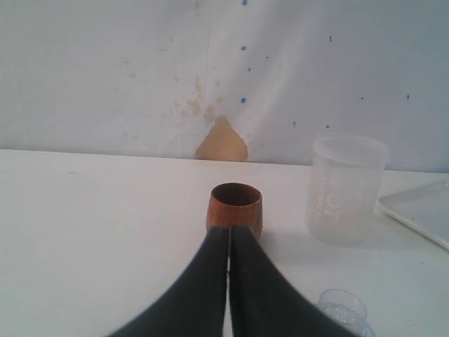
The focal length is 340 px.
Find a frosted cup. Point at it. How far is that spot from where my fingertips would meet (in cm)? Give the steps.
Where the fingertips would meet: pixel (228, 245), depth ≈ 12.0 cm
Frosted cup: pixel (349, 161), depth ≈ 44.2 cm
Ahead = object depth - fingertip depth = 44.2 - 12.0 = 32.2 cm
Right of the fingertips ≈ 15.9 cm
Down from the fingertips ≈ -2.2 cm
Total distance = √(ahead² + right² + down²) = √(32.2² + 15.9² + (-2.2)²) = 36.0 cm
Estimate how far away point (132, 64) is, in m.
0.69
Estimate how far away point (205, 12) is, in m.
0.65
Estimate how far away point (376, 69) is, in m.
0.69
